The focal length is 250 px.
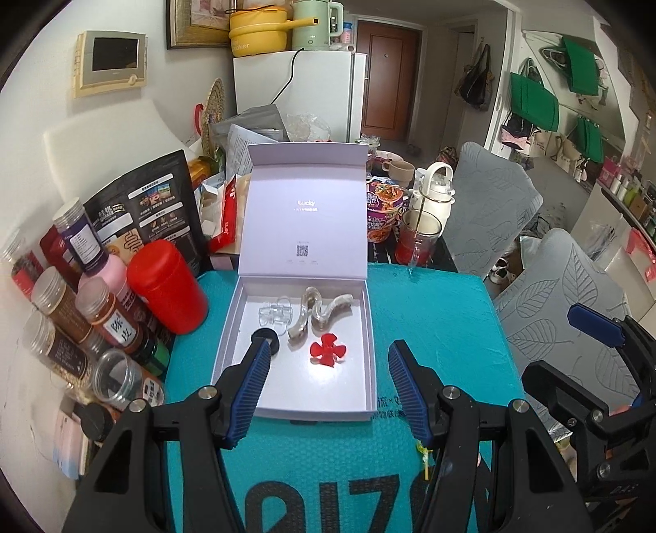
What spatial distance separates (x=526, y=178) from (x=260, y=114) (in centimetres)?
78.4

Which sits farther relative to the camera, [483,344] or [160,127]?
[160,127]

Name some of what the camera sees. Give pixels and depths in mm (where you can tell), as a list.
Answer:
- red flower clip (328,351): 365 mm
- red canister (165,285): 321 mm
- clear clip (274,314)
- black ring (273,342)
- teal mat (443,324): 422 mm
- open pale box (303,403): 332 mm

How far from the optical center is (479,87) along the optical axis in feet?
4.21

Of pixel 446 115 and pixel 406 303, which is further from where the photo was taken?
pixel 446 115

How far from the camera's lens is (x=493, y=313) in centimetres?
42.8

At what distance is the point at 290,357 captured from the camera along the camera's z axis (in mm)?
381

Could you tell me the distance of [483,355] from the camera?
376 millimetres

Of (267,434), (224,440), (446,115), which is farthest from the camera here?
(446,115)

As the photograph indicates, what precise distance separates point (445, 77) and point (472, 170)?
8.270 ft

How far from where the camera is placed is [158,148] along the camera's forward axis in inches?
17.04

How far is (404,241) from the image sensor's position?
490 millimetres

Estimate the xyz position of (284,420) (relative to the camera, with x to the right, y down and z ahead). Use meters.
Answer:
(-0.060, 0.204, 0.313)

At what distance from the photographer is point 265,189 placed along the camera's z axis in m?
0.44

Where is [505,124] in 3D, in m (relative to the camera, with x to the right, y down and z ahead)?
(1.275, -1.092, 1.203)

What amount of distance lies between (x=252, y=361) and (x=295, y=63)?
3.300ft

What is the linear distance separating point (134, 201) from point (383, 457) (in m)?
0.55

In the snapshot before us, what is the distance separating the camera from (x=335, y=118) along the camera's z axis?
2.800 ft
